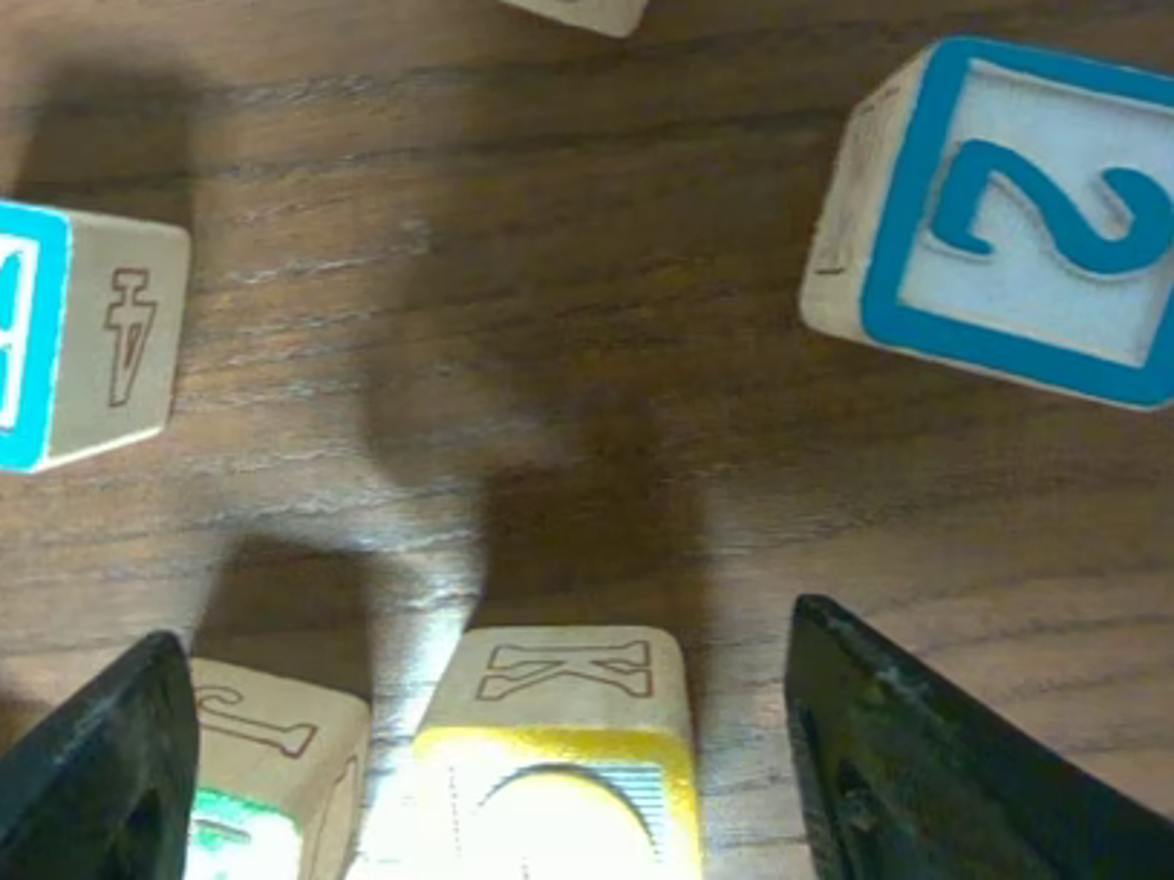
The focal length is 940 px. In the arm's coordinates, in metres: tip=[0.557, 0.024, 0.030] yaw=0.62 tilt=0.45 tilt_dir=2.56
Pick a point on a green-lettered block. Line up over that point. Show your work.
Green-lettered block: at (255, 780)
Going straight down, the gripper lands at: (494, 627)
Gap right in the image ≈ -0.026 m
Gap up in the image ≈ -0.016 m
Image right, in the arm's axes = (cos(yaw), sin(yaw)) = (cos(0.62), sin(0.62)) = (0.814, 0.581)
Image up, in the arm's axes = (-sin(yaw), cos(yaw)) = (-0.581, 0.814)
Move = gap right × image right + gap up × image up = -0.026 × (0.814, 0.581) + (-0.016) × (-0.581, 0.814) = (-0.012, -0.028) m
Goal = tip + move = (0.557, 0.024) + (-0.012, -0.028) = (0.545, -0.004) m
Length of the move = √((-0.012)² + (-0.028)²) = 0.030 m
Lined up to begin with (within 0.02 m)? 0.030 ≥ 0.02, so no
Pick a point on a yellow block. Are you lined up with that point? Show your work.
Yellow block: at (540, 766)
Going straight down, the gripper lands at: (494, 627)
Gap right in the image ≈ 0.007 m
Gap up in the image ≈ -0.010 m
Image right, in the arm's axes = (cos(yaw), sin(yaw)) = (cos(0.62), sin(0.62)) = (0.814, 0.581)
Image up, in the arm's axes = (-sin(yaw), cos(yaw)) = (-0.581, 0.814)
Move = gap right × image right + gap up × image up = 0.007 × (0.814, 0.581) + (-0.010) × (-0.581, 0.814) = (0.012, -0.004) m
Goal = tip + move = (0.557, 0.024) + (0.012, -0.004) = (0.569, 0.020) m
Length of the move = √(0.012² + (-0.004)²) = 0.013 m
Lined up (within 0.02 m)? 0.013 < 0.02, so yes
